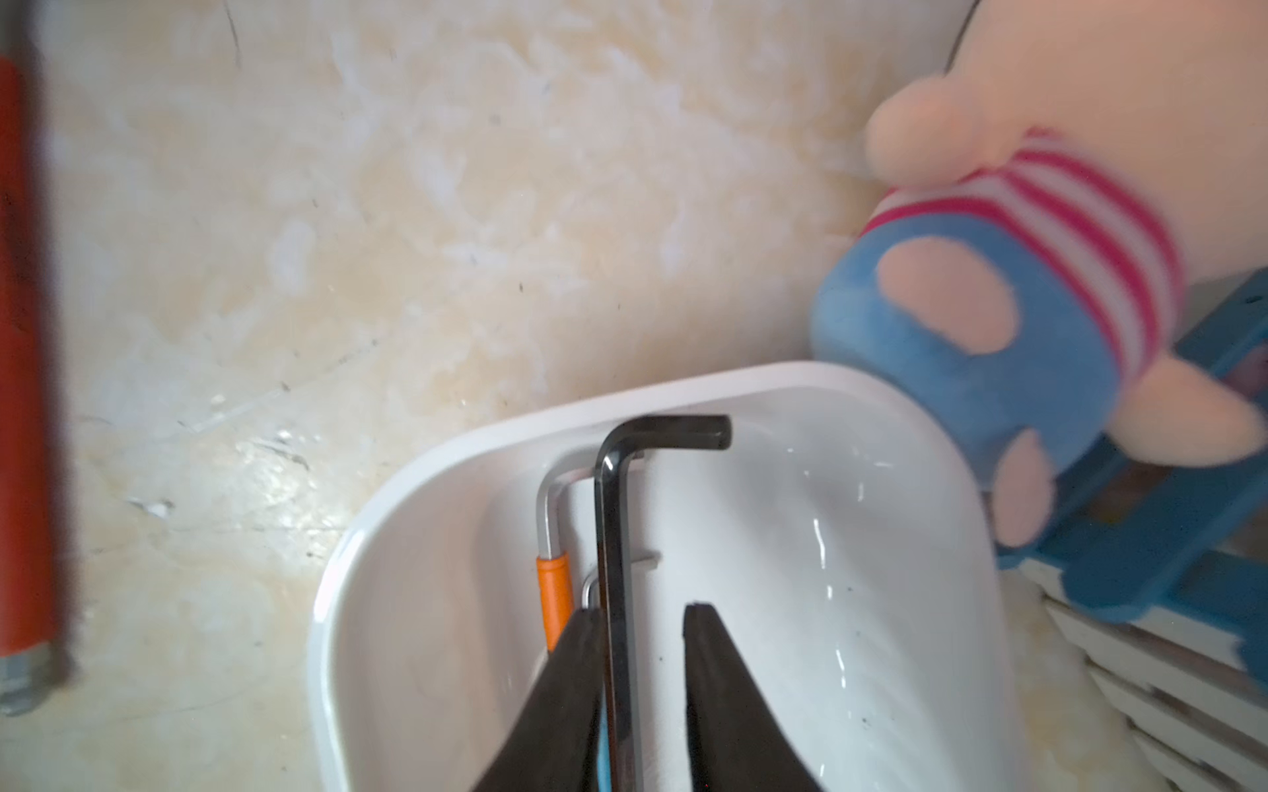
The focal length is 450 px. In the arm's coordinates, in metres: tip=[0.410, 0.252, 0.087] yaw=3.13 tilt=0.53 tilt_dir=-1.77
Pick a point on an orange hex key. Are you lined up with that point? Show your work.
Orange hex key: at (553, 589)
Going straight down, the gripper lands at: (627, 555)
Error right in the picture ~ -0.026 m
Error up in the picture ~ -0.008 m
Picture right, in the arm's axes = (cos(yaw), sin(yaw)) = (cos(3.13), sin(3.13)) = (-1.000, 0.012)
Picture up, in the arm's axes = (-sin(yaw), cos(yaw)) = (-0.012, -1.000)
Move = error right * picture right + error up * picture up = -0.026 * (-1.000, 0.012) + (-0.008) * (-0.012, -1.000) = (0.026, 0.008) m
Goal = tip + move = (0.410, 0.252) + (0.026, 0.008) = (0.436, 0.260) m
Distance to move = sqrt(0.026**2 + 0.008**2) = 0.027 m
Lined up (within 0.02 m)? 0.027 >= 0.02, so no
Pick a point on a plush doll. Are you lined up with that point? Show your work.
Plush doll: at (996, 307)
Going straight down, the gripper lands at: (627, 555)
Error right in the picture ~ 0.079 m
Error up in the picture ~ 0.070 m
Picture right, in the arm's axes = (cos(yaw), sin(yaw)) = (cos(3.13), sin(3.13)) = (-1.000, 0.012)
Picture up, in the arm's axes = (-sin(yaw), cos(yaw)) = (-0.012, -1.000)
Move = error right * picture right + error up * picture up = 0.079 * (-1.000, 0.012) + 0.070 * (-0.012, -1.000) = (-0.080, -0.069) m
Goal = tip + move = (0.410, 0.252) + (-0.080, -0.069) = (0.330, 0.183) m
Distance to move = sqrt((-0.080)**2 + (-0.069)**2) = 0.106 m
Lined up (within 0.02 m)? 0.106 >= 0.02, so no
